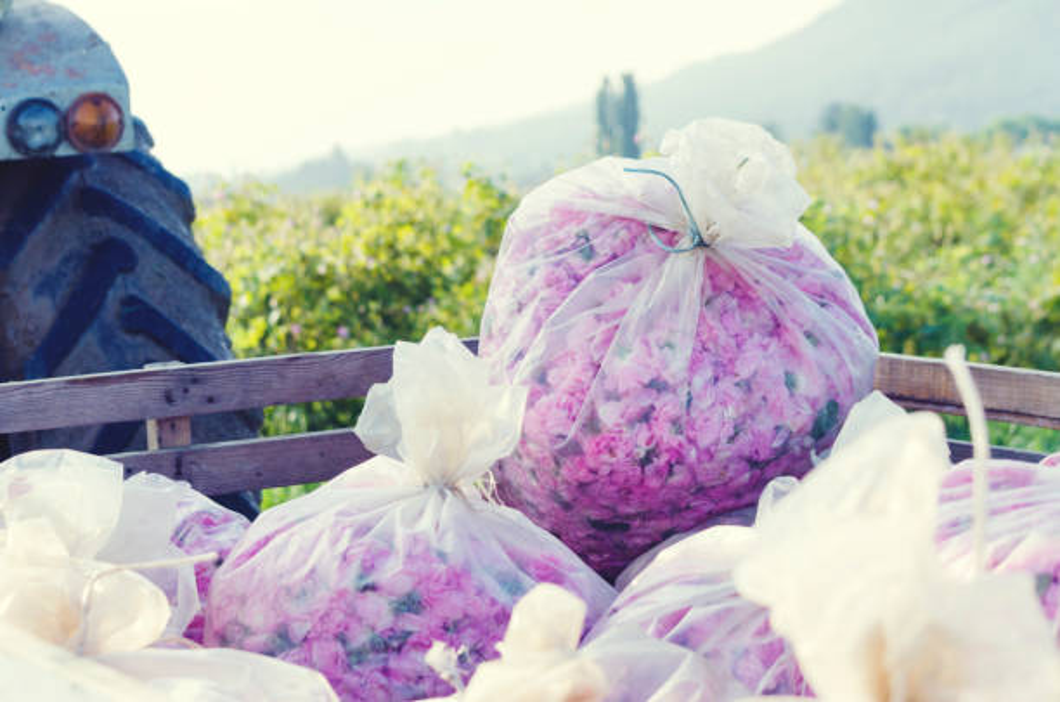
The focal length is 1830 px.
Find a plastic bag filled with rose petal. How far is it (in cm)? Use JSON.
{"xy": [671, 338], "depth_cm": 312.2}
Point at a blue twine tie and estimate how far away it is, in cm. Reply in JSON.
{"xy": [686, 212], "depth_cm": 319.3}
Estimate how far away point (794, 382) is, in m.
3.153
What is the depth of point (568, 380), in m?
3.150
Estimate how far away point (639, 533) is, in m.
3.201
